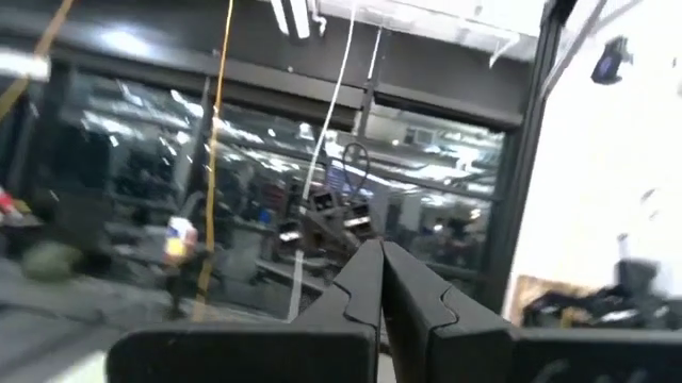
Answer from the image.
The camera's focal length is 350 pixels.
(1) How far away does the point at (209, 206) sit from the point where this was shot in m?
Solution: approximately 2.98 m
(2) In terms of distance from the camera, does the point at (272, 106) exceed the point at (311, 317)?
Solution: yes
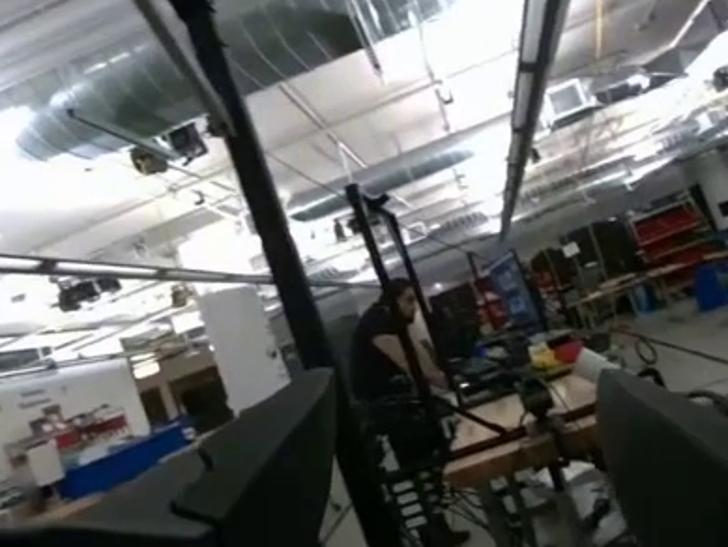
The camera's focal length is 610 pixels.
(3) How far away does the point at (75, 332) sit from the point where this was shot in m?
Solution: approximately 5.38 m
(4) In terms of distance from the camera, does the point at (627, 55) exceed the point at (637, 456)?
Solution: yes
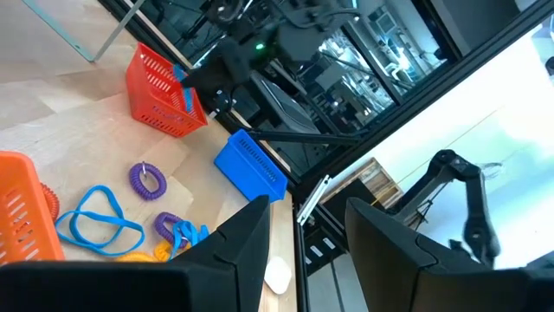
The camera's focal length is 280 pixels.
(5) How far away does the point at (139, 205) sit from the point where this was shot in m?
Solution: approximately 0.34 m
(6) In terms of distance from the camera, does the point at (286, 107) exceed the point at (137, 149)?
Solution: yes
